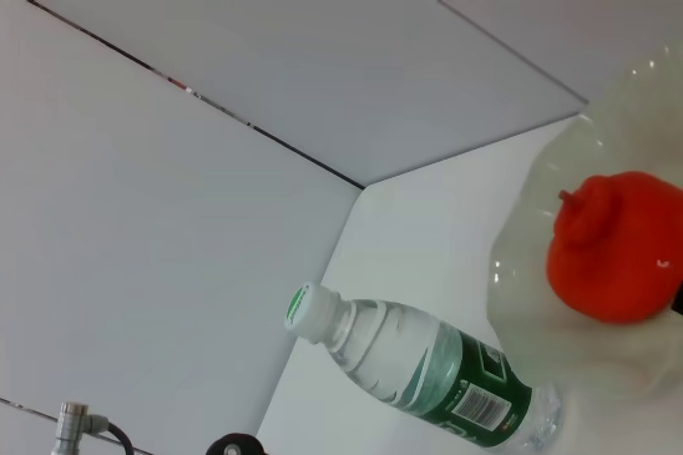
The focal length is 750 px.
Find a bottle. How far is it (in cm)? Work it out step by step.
Location: (415, 362)
Endpoints: (292, 301), (555, 433)
Size in pixels = √((555 − 292)² + (433 − 301)²) = 294 px
True size ≈ 18.2 cm
Depth = focal length × true size ÷ size in pixels = 750 × 18.2 ÷ 294 = 46.4 cm
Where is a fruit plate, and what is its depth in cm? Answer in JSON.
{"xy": [628, 130], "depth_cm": 47.3}
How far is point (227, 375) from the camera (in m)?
0.908
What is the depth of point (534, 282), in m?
0.477
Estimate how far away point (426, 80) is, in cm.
64.1
